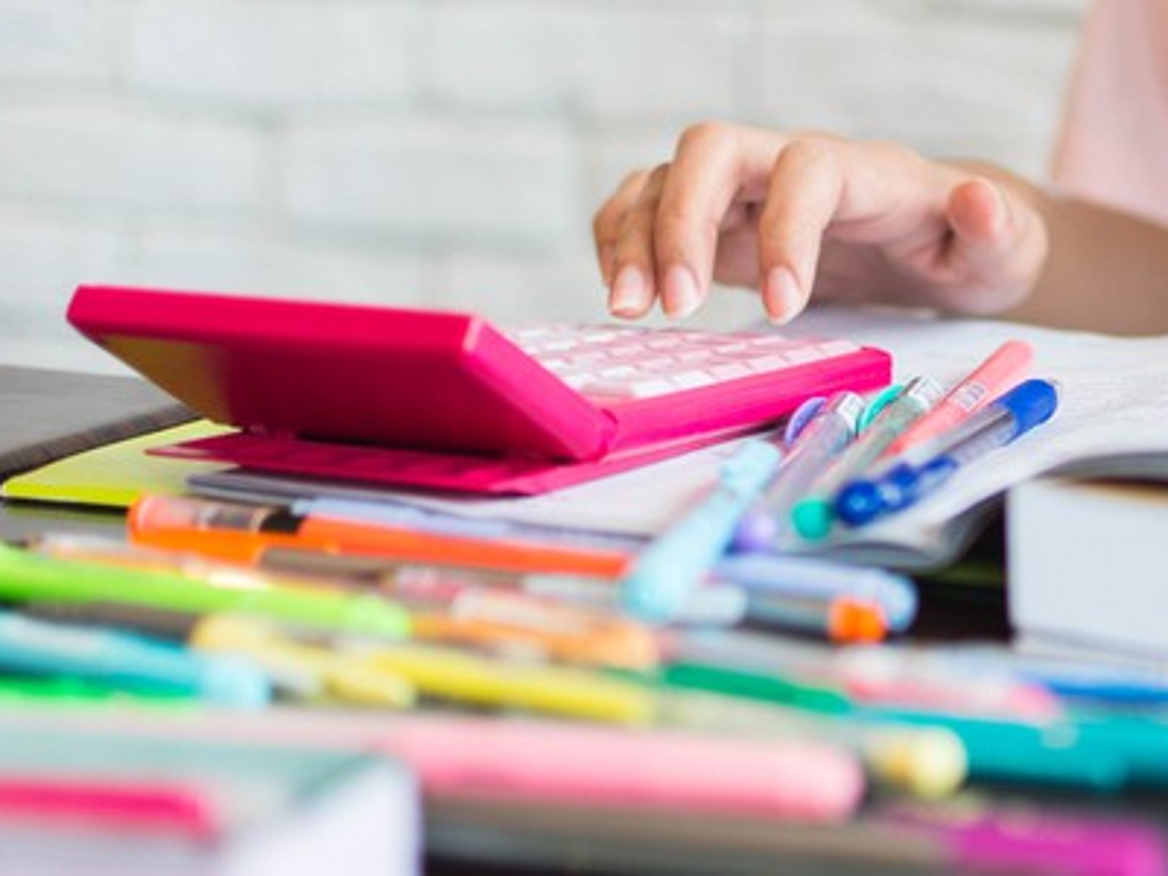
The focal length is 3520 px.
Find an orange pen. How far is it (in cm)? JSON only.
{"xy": [340, 538], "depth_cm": 75.0}
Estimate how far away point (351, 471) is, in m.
0.789
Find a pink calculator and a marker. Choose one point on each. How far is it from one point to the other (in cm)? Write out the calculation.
Pink calculator: at (454, 386), depth ≈ 74.8 cm
Marker: at (544, 757), depth ≈ 59.6 cm
Difference across the image ≈ 7.7 cm
Depth difference = 74.8 - 59.6 = 15.2 cm
Total distance = √(difference across the image² + depth difference²) = √(7.7² + 15.2²) = 17.0 cm
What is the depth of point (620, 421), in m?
0.808
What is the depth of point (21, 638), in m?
0.662
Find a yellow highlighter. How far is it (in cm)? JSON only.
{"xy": [512, 684], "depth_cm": 63.2}
